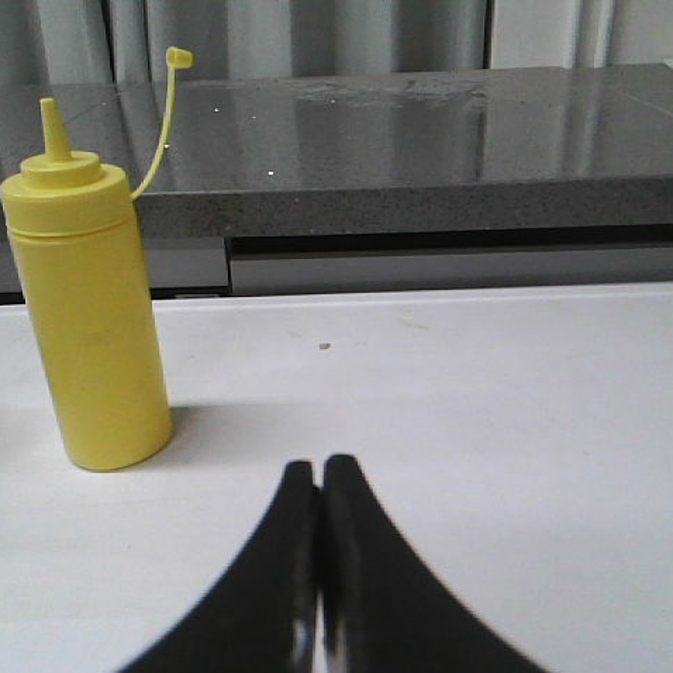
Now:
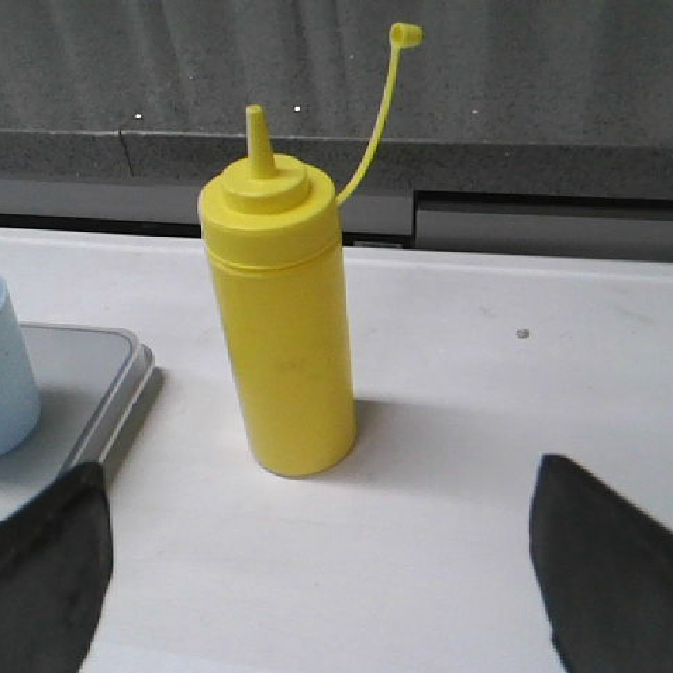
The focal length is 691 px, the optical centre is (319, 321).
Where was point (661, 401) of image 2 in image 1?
[437, 379]
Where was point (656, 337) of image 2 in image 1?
[433, 337]
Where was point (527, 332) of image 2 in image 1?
[328, 345]
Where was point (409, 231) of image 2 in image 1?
[225, 282]
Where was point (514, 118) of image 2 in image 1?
[302, 177]
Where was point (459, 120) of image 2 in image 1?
[257, 179]
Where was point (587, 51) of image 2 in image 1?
[363, 138]
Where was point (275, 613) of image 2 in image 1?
[86, 577]
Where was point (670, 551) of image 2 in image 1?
on the gripper
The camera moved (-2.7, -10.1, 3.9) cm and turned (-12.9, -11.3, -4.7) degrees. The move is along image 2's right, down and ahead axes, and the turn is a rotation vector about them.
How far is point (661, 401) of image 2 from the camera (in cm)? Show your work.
Same point in image 1: (437, 379)
Lens distortion: small
Without the rotation = (437, 379) rotated by (12.9, 11.3, 4.7) degrees = (587, 237)
Disparity in y = 237 - 401 = -164 px
Pixels from centre = 237 - 321 = -84 px
Depth = (focal length * move down - pixels from centre * move ahead) / disparity = (691 * (-10.1) - (-84) * 3.9) / (-164) = (-6979.1 - (-327.6)) / (-164) = -6651.5 / (-164) = 40.6 cm
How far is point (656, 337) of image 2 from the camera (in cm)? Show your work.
Same point in image 1: (433, 337)
Lens distortion: small
Without the rotation = (433, 337) rotated by (12.9, 11.3, 4.7) degrees = (589, 192)
Disparity in y = 192 - 337 = -145 px
Pixels from centre = 192 - 321 = -129 px
Depth = (focal length * move down - pixels from centre * move ahead) / disparity = (691 * (-10.1) - (-129) * 3.9) / (-145) = (-6979.1 - (-503.1)) / (-145) = -6476 / (-145) = 44.7 cm
